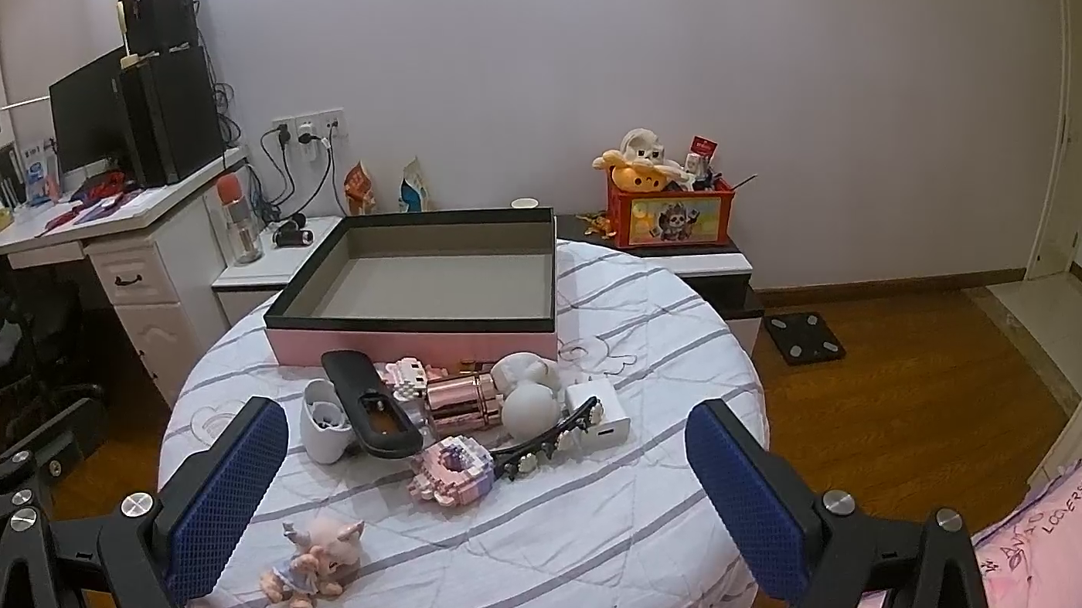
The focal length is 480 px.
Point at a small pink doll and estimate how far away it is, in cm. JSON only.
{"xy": [327, 545], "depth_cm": 24.9}
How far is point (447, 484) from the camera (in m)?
0.30
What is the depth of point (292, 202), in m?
1.50
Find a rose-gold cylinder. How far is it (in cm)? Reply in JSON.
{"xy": [460, 402], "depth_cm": 35.7}
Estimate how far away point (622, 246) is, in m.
1.25
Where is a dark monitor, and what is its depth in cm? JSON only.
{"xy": [86, 127], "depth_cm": 123.8}
